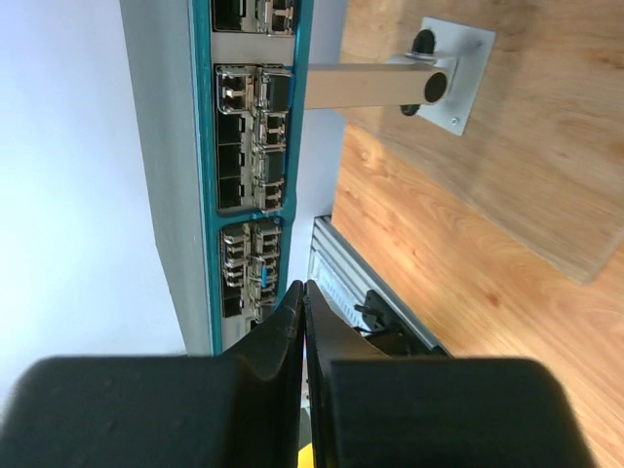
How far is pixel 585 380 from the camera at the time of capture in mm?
343

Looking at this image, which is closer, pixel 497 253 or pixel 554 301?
pixel 554 301

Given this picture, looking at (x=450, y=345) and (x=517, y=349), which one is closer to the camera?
(x=517, y=349)

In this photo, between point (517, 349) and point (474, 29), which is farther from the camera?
point (517, 349)

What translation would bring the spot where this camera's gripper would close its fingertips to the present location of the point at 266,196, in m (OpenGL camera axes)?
(-0.016, 0.035, -0.009)

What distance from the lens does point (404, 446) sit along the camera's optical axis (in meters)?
0.03

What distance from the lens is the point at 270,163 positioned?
0.481ft

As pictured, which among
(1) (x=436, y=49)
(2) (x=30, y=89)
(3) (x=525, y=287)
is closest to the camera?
(3) (x=525, y=287)

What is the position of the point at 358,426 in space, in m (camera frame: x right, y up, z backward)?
(0.004, -0.016, -0.031)

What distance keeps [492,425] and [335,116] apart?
682 mm

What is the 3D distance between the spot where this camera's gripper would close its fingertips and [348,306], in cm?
60.0

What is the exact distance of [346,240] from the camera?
2.349 ft

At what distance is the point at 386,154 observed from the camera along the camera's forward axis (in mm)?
543

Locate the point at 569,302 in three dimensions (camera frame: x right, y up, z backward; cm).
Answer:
(24.1, -6.5, -34.2)

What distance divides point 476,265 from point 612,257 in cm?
14.2

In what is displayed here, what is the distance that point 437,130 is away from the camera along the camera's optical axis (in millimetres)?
431

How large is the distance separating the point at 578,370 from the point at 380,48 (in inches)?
16.81

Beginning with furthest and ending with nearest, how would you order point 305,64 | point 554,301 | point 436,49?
1. point 436,49
2. point 554,301
3. point 305,64

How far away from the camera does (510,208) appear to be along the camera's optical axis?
0.37 metres

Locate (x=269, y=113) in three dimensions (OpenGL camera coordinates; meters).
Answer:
(-0.014, 0.043, -0.138)

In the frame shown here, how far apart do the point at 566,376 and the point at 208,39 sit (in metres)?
0.42

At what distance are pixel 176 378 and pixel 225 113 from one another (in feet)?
0.40

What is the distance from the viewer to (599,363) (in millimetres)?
329

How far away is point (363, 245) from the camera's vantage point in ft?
2.13

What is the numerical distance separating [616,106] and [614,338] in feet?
0.62

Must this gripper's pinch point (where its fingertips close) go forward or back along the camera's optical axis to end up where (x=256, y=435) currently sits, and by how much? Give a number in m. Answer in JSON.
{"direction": "back", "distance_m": 0.105}

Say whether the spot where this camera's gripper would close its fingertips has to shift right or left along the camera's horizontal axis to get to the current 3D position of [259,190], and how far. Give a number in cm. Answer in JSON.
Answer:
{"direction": "left", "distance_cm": 1.9}
